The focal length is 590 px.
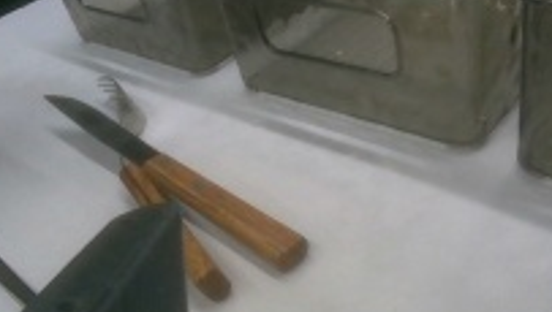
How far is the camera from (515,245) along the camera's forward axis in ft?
0.692

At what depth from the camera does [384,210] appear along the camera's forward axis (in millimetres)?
242

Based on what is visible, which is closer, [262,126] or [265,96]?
[262,126]

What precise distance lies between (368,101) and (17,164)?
198 millimetres

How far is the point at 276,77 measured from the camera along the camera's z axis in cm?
32.3

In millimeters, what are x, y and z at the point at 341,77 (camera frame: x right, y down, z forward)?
(32, -37, 285)

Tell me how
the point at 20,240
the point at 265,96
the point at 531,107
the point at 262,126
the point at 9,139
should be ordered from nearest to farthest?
1. the point at 531,107
2. the point at 20,240
3. the point at 262,126
4. the point at 265,96
5. the point at 9,139

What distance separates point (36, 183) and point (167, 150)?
71 millimetres

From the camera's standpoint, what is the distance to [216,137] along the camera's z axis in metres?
0.316

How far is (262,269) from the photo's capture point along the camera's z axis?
0.231 meters

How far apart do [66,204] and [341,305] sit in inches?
6.22

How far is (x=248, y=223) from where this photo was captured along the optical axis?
0.237 m

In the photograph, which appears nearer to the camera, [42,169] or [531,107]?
[531,107]

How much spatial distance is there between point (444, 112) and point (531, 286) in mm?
88

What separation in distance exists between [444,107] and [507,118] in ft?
0.137

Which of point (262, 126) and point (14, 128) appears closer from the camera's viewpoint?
point (262, 126)

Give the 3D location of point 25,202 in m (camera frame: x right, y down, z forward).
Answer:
(-0.126, 0.024, 0.308)

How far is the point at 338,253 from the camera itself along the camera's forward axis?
229mm

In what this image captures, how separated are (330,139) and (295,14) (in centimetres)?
6.1

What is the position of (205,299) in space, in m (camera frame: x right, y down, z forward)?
(-0.027, 0.055, 0.226)

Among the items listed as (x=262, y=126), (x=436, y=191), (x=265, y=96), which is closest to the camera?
(x=436, y=191)

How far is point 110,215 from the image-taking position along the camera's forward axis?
0.283 meters

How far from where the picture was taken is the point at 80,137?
0.351 meters
